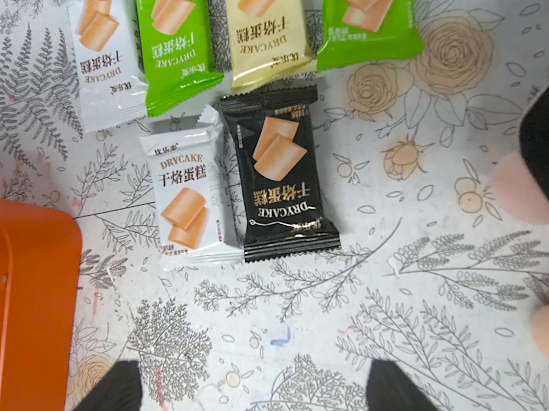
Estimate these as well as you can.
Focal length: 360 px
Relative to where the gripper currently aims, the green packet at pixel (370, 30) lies 0.057 m to the right and 0.069 m up.
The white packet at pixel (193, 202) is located 0.124 m from the end effector's fingertips.
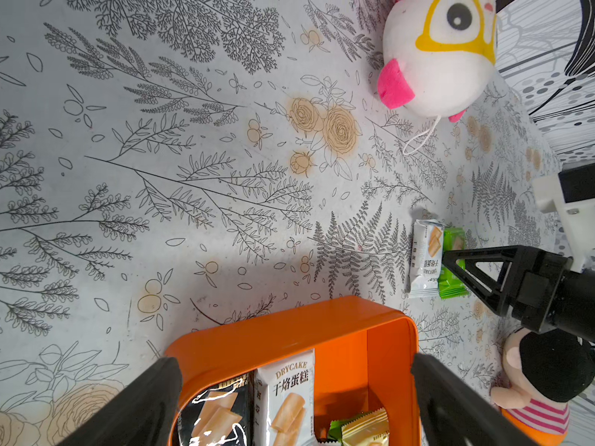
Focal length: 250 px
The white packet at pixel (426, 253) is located 0.239 m from the end effector's fingertips.
